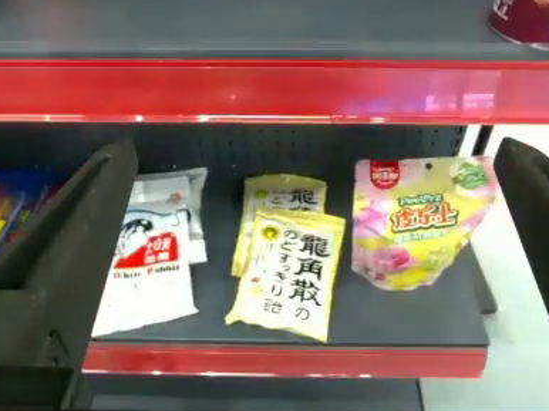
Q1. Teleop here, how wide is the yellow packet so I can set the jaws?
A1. Approximately 12.1 cm.

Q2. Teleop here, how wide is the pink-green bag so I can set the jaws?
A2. Approximately 15.8 cm.

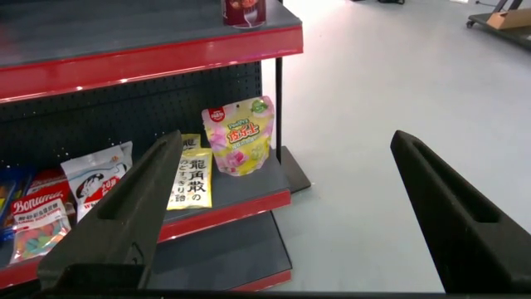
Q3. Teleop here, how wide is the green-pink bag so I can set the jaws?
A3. Approximately 16.5 cm.

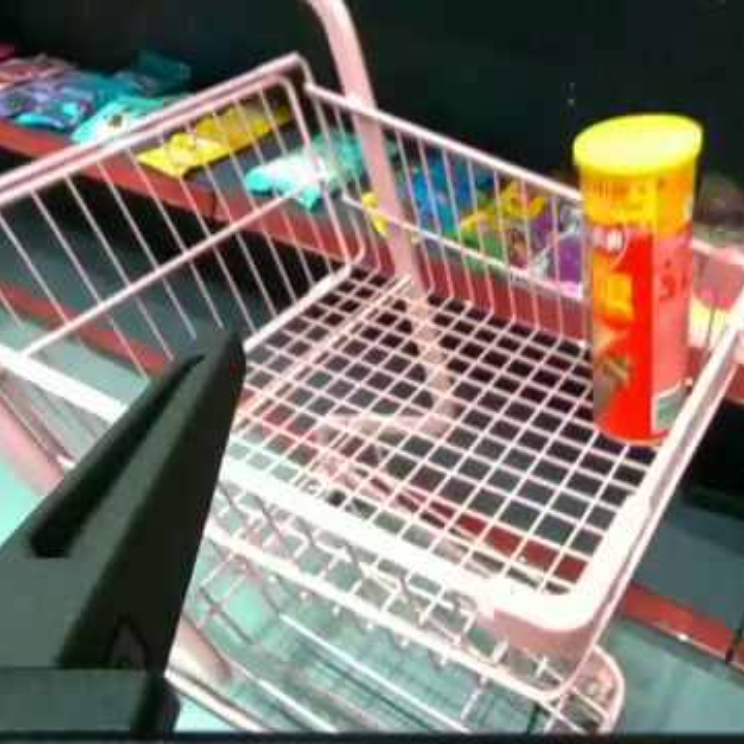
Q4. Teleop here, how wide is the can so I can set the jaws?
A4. Approximately 6.2 cm.

